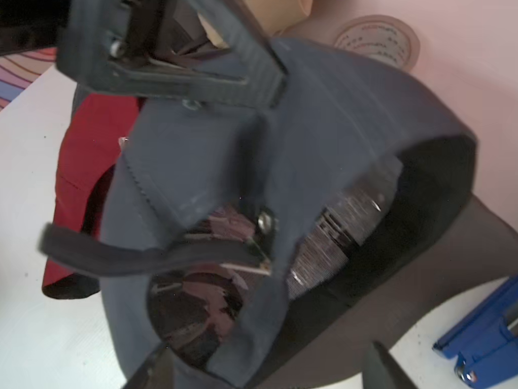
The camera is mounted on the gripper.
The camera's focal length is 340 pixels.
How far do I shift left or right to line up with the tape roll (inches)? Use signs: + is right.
5
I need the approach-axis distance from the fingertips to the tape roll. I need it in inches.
14
